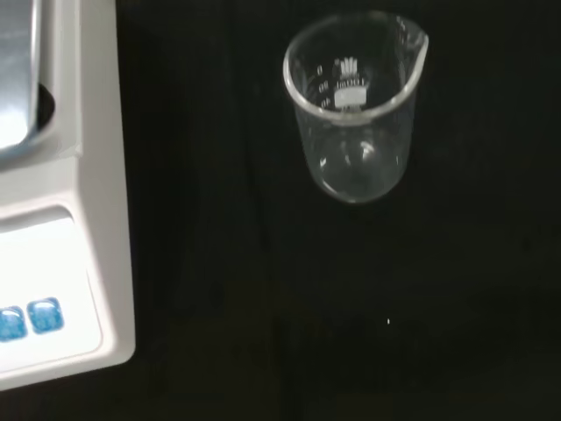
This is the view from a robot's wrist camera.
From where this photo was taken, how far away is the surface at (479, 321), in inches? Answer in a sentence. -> The distance from the camera to the surface at (479, 321) is 9.0 in.
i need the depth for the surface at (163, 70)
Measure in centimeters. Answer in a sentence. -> The distance from the camera to the surface at (163, 70) is 31.4 cm.
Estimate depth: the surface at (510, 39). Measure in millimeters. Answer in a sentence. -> The distance from the camera to the surface at (510, 39) is 290 mm.
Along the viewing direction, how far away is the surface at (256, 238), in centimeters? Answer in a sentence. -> From the lens, the surface at (256, 238) is about 26.0 cm away.
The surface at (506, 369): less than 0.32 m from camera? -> yes
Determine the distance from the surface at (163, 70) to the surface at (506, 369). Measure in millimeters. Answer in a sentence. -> The vector from the surface at (163, 70) to the surface at (506, 369) has a length of 237 mm.
